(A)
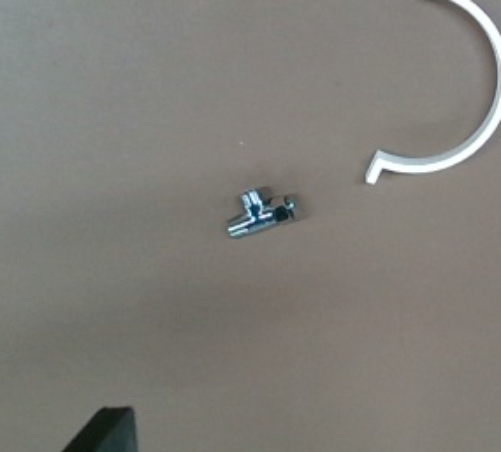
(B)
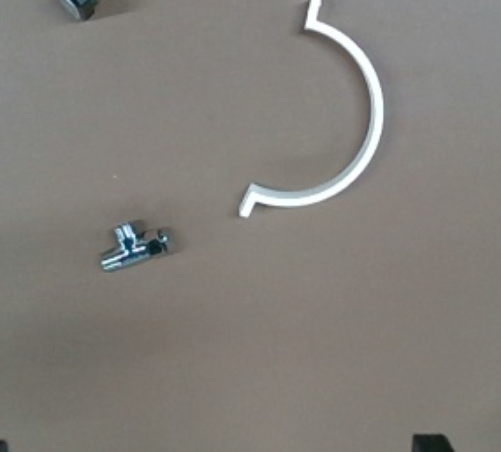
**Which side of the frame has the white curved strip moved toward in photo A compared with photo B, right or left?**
right

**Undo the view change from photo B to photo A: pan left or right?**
right

